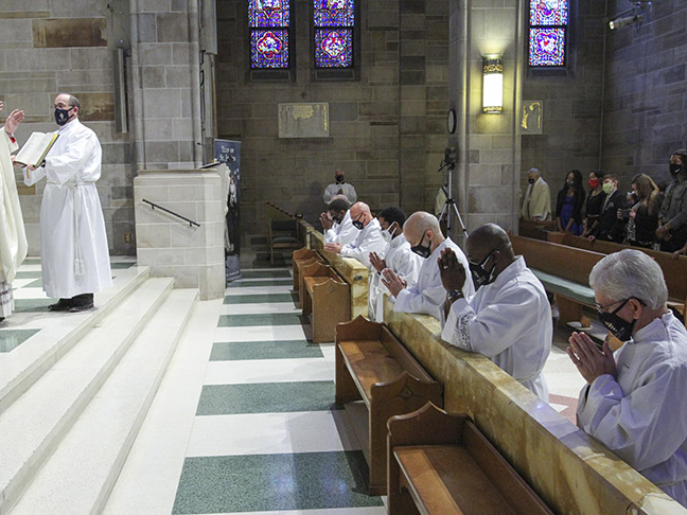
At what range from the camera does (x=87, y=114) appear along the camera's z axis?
29.9ft

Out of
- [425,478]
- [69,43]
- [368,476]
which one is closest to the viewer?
[425,478]

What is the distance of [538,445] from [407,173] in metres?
12.4

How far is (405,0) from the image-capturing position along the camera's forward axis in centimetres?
1379

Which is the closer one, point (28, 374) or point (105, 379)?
point (28, 374)

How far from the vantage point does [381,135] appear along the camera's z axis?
46.4 ft

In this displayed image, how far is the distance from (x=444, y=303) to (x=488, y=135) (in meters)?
7.14

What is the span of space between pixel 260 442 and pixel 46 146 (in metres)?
2.82

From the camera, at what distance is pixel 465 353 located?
293 centimetres

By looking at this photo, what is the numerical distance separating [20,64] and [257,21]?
5954 millimetres

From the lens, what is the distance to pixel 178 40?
816 centimetres

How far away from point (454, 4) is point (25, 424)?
8.89 m

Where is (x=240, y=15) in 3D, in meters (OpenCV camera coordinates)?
(-2.13, -4.99, 13.55)

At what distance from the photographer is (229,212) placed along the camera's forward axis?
31.2 feet

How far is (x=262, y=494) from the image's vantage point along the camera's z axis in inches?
130

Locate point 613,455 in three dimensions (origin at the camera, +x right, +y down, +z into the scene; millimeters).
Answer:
(758, 556, 1895)

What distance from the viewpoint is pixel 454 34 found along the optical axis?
10088mm

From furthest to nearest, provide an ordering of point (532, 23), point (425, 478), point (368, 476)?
point (532, 23)
point (368, 476)
point (425, 478)

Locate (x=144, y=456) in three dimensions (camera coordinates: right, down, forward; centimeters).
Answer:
(-112, 112, 369)

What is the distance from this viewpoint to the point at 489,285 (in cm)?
305

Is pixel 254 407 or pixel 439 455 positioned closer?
pixel 439 455

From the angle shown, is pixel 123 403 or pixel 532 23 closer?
pixel 123 403

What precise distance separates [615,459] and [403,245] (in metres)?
3.67
